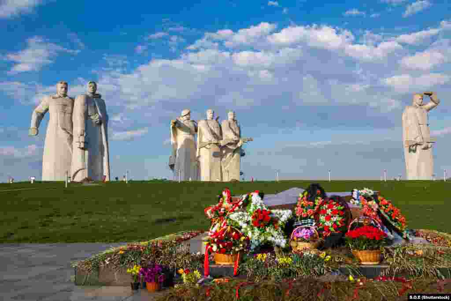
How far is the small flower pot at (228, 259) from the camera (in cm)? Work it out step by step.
Edge pixels: (213, 259), (239, 259)
Actual size ~ 38.9 cm
Size in pixels = 239 - 213 = 26 px
Focal length ~ 460 px
Distance from the camera = focal length * actual size / size in pixels = 460 * 38.9 / 26 = 688.2 cm
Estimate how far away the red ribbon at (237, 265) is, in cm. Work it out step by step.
Edge pixels: (237, 253), (234, 276)
Actual size ~ 33.5 cm
Size in pixels = sqrt((237 - 234)**2 + (276 - 253)**2) = 23 px
Distance from the camera = focal length * actual size / size in pixels = 460 * 33.5 / 23 = 670.0 cm
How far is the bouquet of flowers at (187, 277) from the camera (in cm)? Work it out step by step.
Edge pixels: (178, 274), (201, 274)
Actual size ~ 29.8 cm
Size in pixels = 201 - 178 = 23 px
Distance from the camera = focal length * actual size / size in pixels = 460 * 29.8 / 23 = 596.0 cm
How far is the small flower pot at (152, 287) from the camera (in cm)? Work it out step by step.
Edge pixels: (145, 286), (159, 286)
Actual size ~ 18.6 cm
Size in pixels = 159 - 145 = 14 px
Distance from the camera = focal length * actual size / size in pixels = 460 * 18.6 / 14 = 611.1 cm
